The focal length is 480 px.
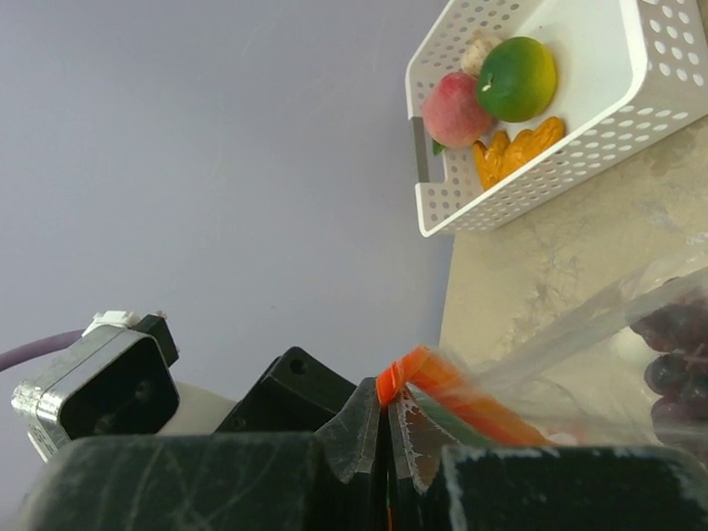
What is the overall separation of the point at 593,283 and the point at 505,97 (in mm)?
183

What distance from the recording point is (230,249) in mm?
571

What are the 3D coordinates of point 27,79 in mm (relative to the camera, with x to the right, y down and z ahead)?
(-306, -175, 474)

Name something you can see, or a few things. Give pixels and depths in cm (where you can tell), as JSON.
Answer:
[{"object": "orange zipper", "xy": [467, 404]}, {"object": "bag", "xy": [622, 299], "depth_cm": 36.0}, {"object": "basket", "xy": [578, 166], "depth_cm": 35.3}, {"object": "peach", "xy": [456, 108], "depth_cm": 48.0}]

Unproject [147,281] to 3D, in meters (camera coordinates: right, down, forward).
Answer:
(-0.230, 0.018, 0.555)

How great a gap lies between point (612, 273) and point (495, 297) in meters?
0.166

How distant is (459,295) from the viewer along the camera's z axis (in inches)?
23.76

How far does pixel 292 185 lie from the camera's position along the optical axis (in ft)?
1.872

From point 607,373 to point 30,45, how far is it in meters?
0.581

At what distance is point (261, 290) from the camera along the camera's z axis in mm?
596

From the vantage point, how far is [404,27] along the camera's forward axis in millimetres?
553

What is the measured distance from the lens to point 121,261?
54.1cm

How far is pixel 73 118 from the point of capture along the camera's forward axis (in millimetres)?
493

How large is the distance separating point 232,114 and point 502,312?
1.192 feet

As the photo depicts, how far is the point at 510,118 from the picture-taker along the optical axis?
1.453 feet

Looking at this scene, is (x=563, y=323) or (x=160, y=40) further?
(x=160, y=40)

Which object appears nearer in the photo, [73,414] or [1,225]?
[73,414]

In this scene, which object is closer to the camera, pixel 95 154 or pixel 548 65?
pixel 548 65
